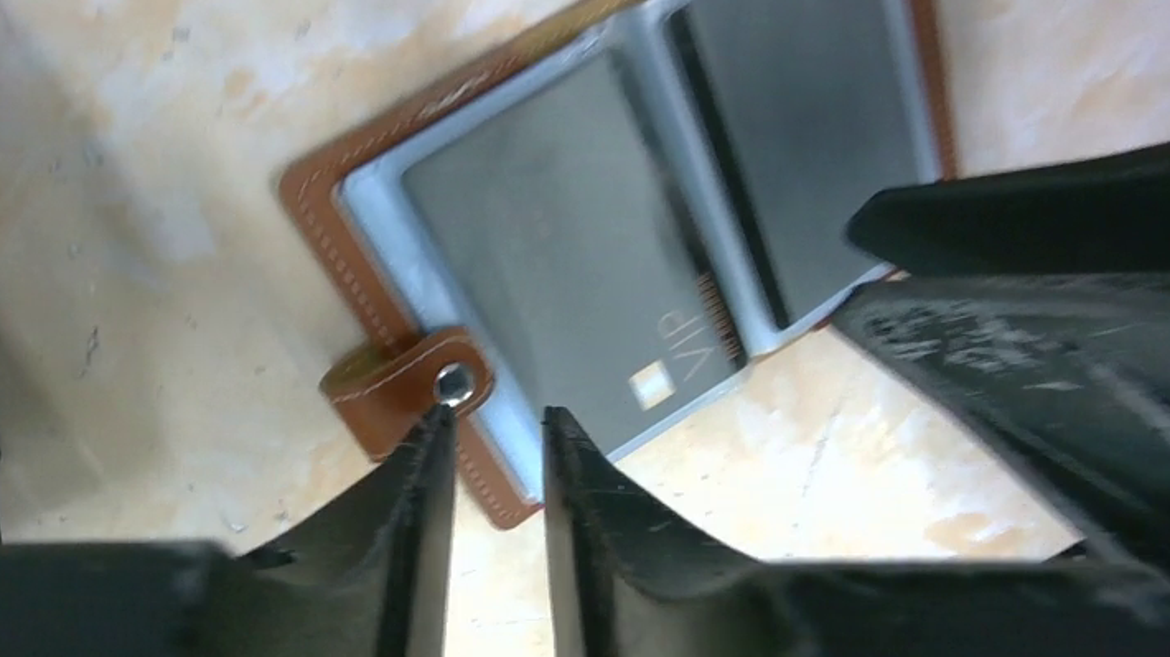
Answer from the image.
**Question:** the dark grey VIP card at x=546, y=205, width
(A) 4 centimetres (B) 5 centimetres
**Answer:** B

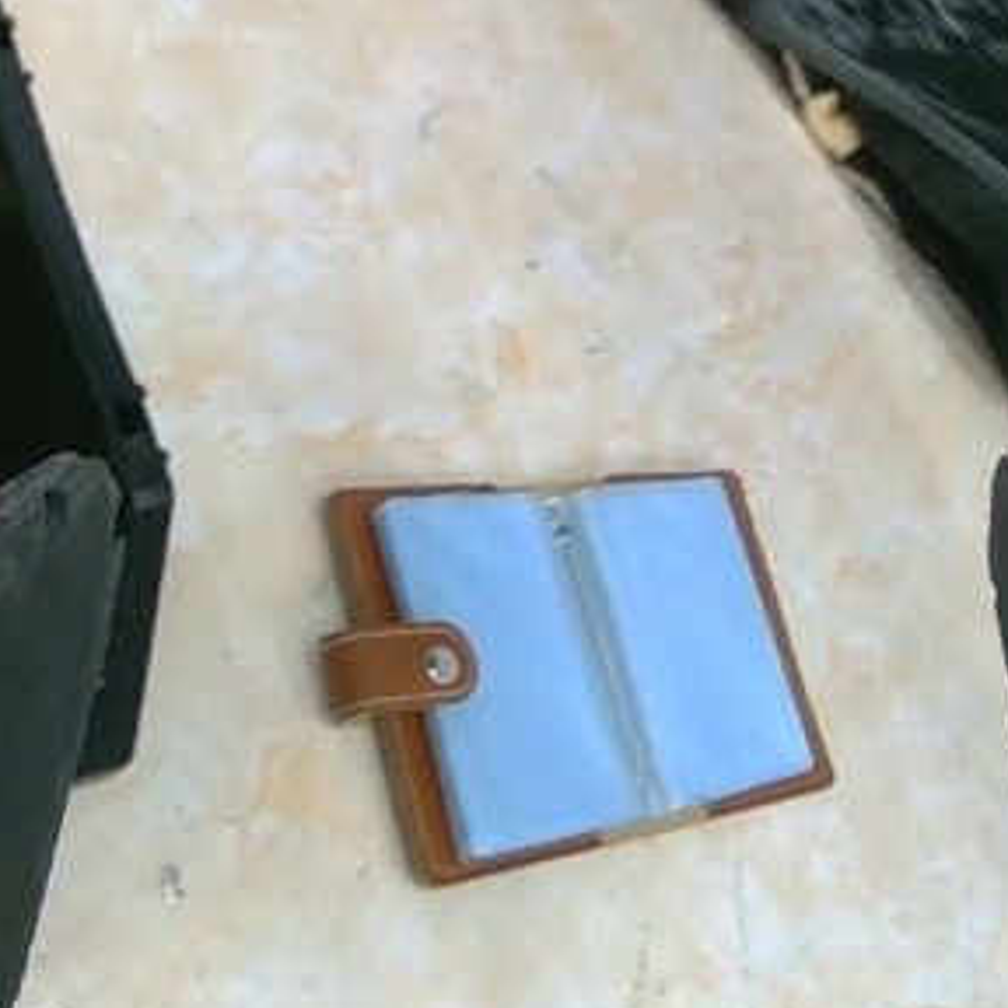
**Question:** the card holder at x=561, y=666, width
(A) 5 centimetres (B) 10 centimetres
**Answer:** B

